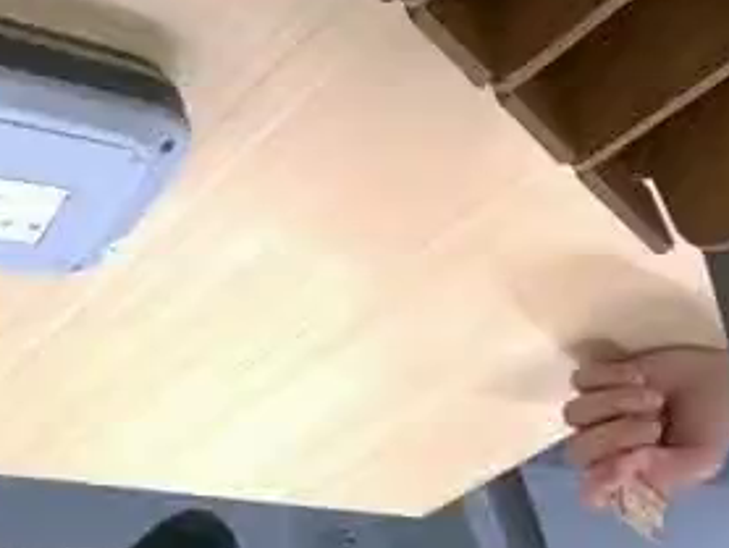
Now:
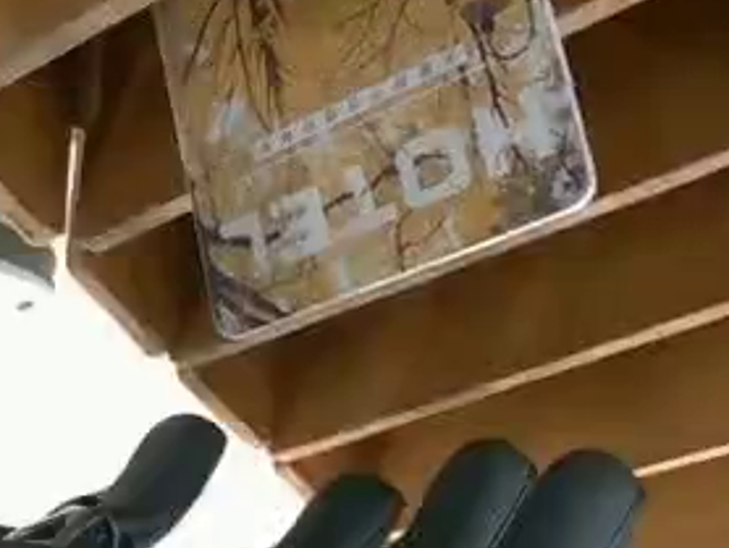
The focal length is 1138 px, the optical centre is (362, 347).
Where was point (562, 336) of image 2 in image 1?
out of view
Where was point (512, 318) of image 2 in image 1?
out of view
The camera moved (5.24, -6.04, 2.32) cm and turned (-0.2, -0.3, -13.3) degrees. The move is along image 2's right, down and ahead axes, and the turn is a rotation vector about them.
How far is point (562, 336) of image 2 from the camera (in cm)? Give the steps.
In image 1: out of view, so can't triangulate
Estimated depth: about 16.2 cm
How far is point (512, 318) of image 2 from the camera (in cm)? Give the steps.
In image 1: out of view, so can't triangulate
Estimated depth: about 16.9 cm
